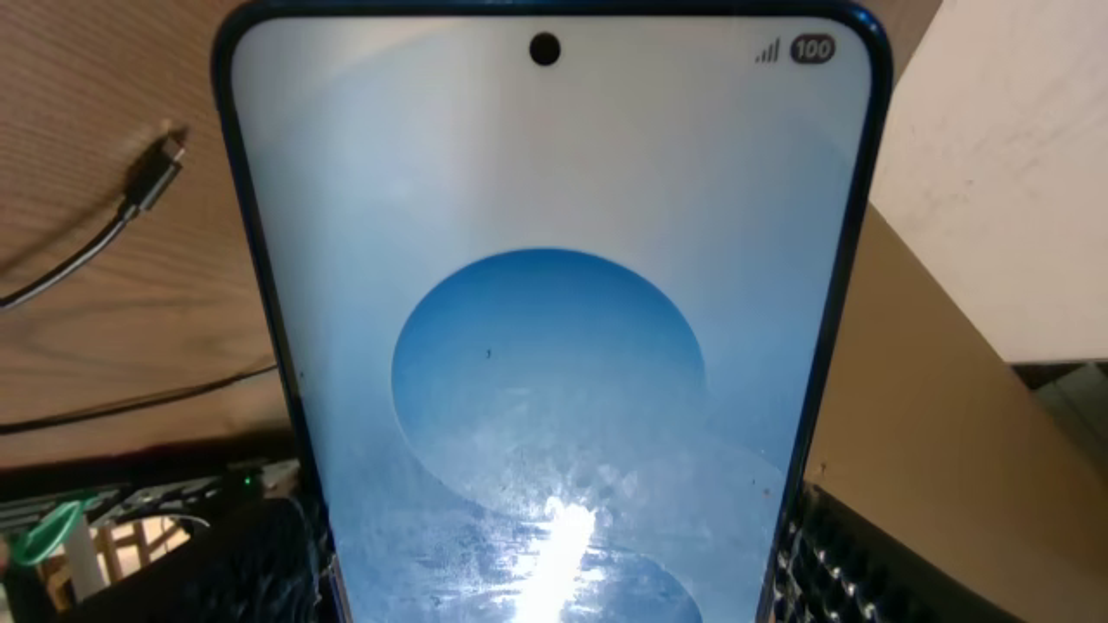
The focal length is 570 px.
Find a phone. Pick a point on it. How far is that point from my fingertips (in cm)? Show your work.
Where the fingertips would meet: pixel (553, 511), depth ≈ 9.5 cm
Phone: pixel (551, 182), depth ≈ 6.5 cm
Forward = object depth − fingertip depth = 6.5 − 9.5 = -3.0 cm
Right of the fingertips ≈ 0.0 cm
Down from the fingertips ≈ -4.9 cm
Distance = √(forward² + right² + down²) = √((-3.0)² + 0.0² + (-4.9)²) = 5.7 cm
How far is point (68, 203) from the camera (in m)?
0.208
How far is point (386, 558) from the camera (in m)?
0.089
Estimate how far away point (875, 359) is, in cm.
83.3
